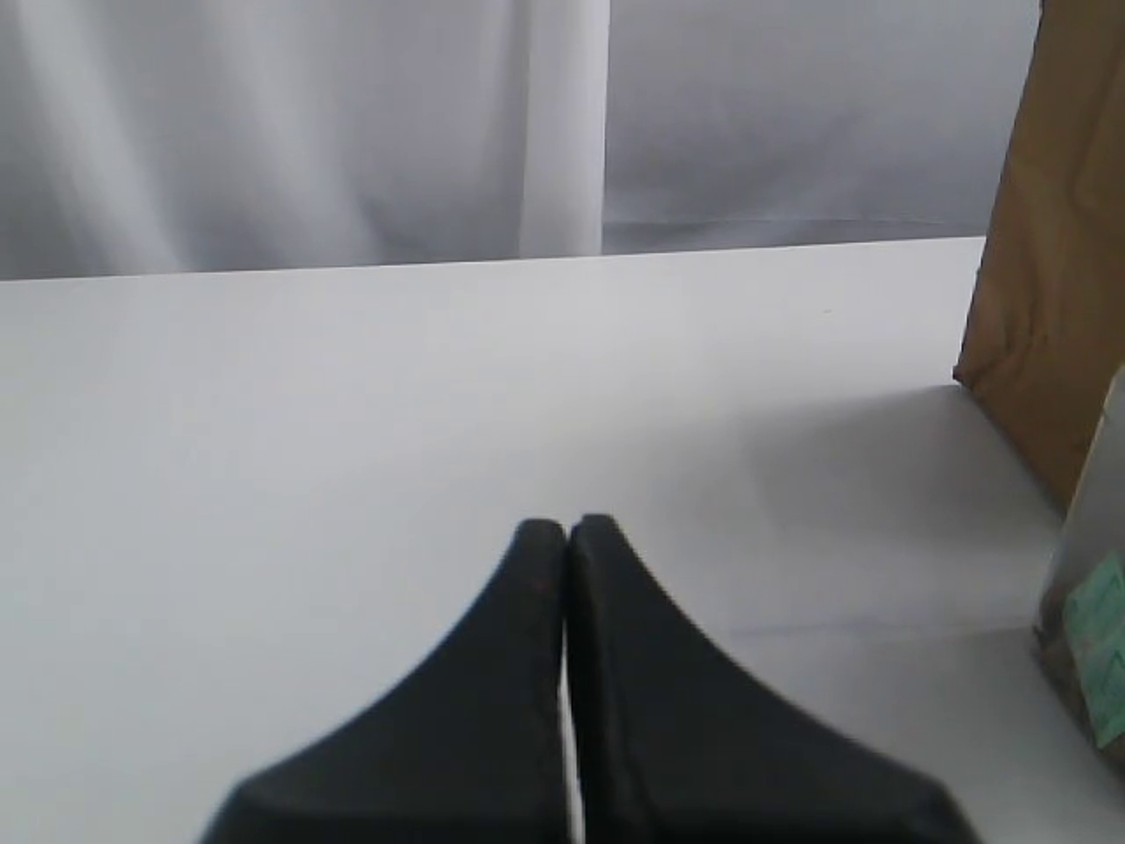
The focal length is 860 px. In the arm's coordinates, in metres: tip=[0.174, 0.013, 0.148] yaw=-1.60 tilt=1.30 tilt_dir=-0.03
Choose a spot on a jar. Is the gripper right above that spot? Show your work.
Jar: pixel (1094, 616)
Where the gripper would land: below the picture
Error right in the picture ~ 0.171 m
Error up in the picture ~ 0.108 m
Picture right, in the arm's axes = (cos(yaw), sin(yaw)) = (cos(-1.60), sin(-1.60)) = (-0.029, -1.000)
Picture up, in the arm's axes = (-sin(yaw), cos(yaw)) = (1.000, -0.029)
Move = error right * picture right + error up * picture up = 0.171 * (-0.029, -1.000) + 0.108 * (1.000, -0.029) = (0.103, -0.174) m
New position = tip + move = (0.174, 0.013) + (0.103, -0.174) = (0.277, -0.161) m
Length of the move = sqrt(0.103**2 + (-0.174)**2) = 0.202 m
Lined up (within 0.02 m)? 0.202 >= 0.02, so no
